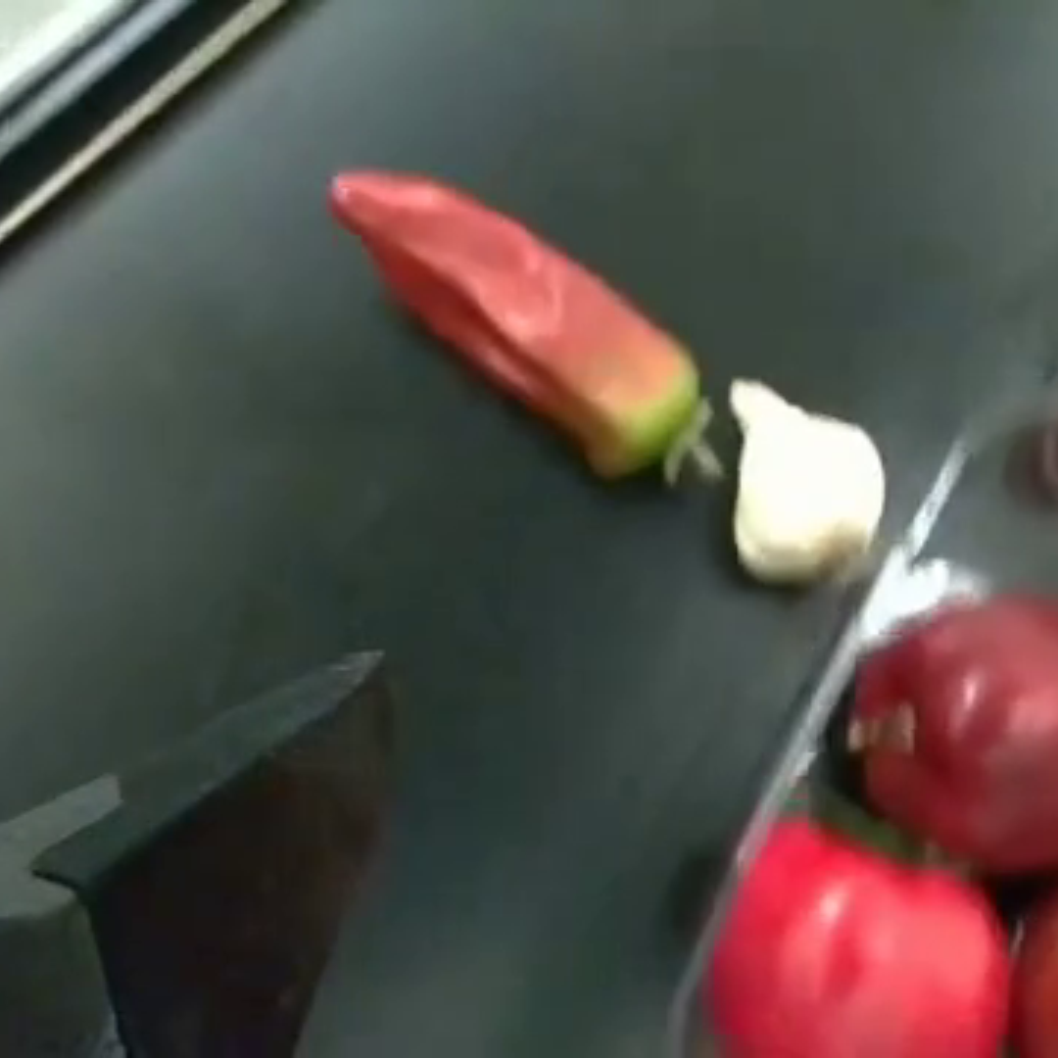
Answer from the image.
Operator: What's the actual width across the white garlic seen at x=800, y=486? Report lengths in cm.
Robot: 4.1 centimeters
Operator: Give the 3D distance separating the red chili seen at x=515, y=312 and the white garlic seen at x=800, y=486. Report lengths in cm.
Robot: 9.5 centimeters
